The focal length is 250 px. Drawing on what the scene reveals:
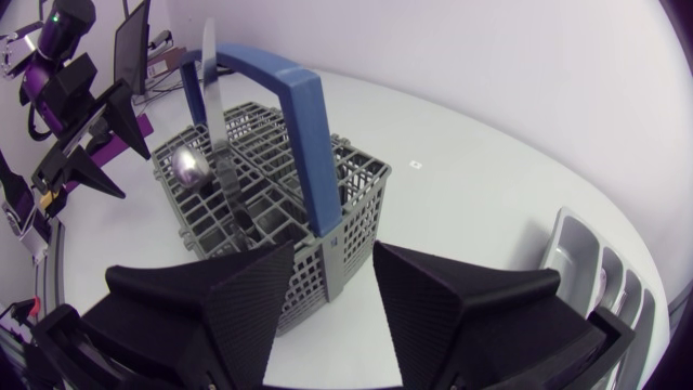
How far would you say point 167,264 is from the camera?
24.8 centimetres

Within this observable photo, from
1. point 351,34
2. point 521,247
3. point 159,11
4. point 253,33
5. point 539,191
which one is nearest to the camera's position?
point 521,247

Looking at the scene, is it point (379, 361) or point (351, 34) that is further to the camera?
point (351, 34)

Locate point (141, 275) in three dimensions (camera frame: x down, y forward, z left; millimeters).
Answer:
(25, 46, 52)

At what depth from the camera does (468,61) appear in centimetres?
45.9

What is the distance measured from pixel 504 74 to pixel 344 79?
45.2cm

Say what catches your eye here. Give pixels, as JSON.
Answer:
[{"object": "knife", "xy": [211, 87]}]

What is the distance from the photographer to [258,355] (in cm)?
7.4

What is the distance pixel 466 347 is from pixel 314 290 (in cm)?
16.0

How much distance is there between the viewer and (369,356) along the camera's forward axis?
0.180 m

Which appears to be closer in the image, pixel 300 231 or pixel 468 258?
pixel 300 231

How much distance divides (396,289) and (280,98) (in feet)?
0.294

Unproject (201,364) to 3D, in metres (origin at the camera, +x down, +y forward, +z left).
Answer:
(0.042, 0.038, 0.031)

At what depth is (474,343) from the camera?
41mm

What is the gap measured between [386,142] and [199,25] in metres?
1.683

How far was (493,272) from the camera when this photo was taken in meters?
0.061

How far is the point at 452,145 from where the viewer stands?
423 mm

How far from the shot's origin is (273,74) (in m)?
0.091
